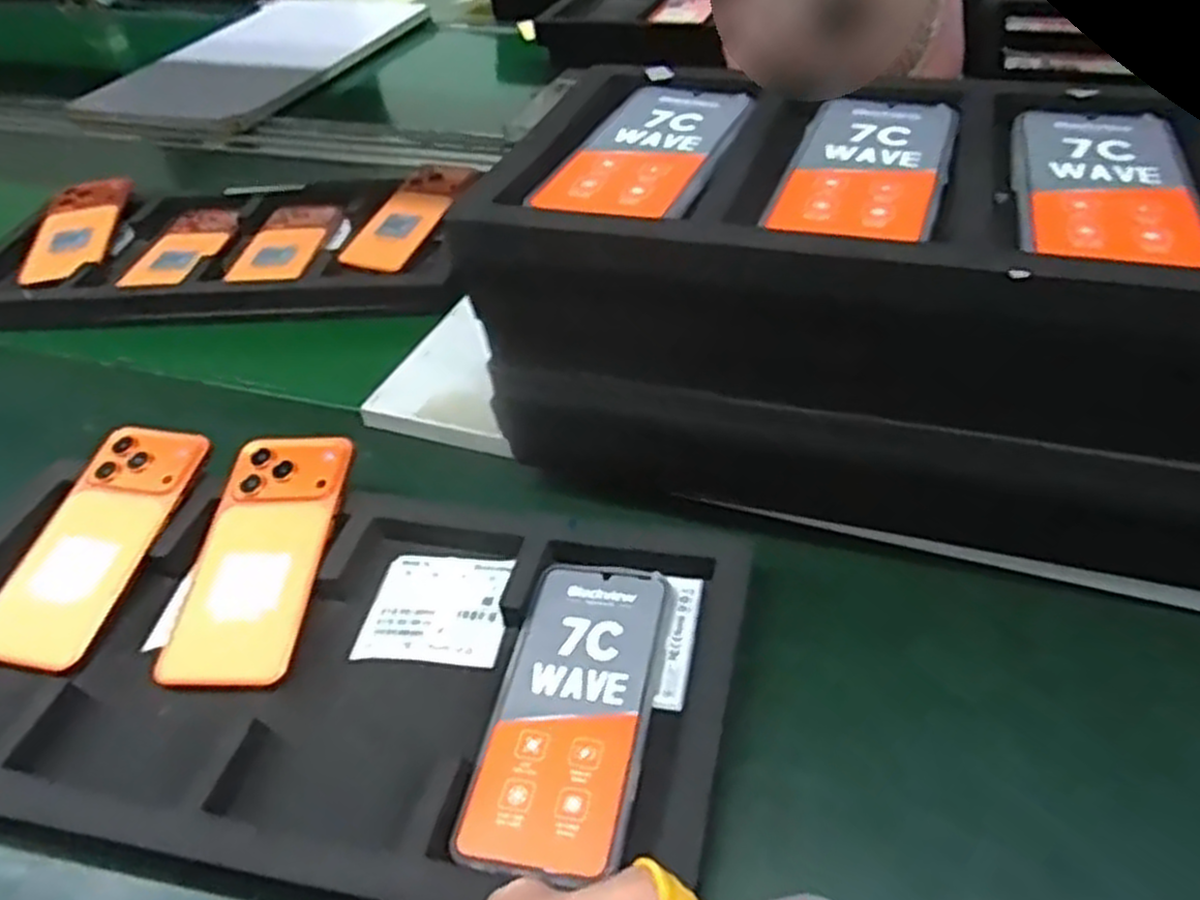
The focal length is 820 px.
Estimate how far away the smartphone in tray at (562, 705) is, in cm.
42.1
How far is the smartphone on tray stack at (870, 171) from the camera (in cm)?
43.2
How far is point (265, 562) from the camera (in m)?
0.490
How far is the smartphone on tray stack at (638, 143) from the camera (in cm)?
46.5
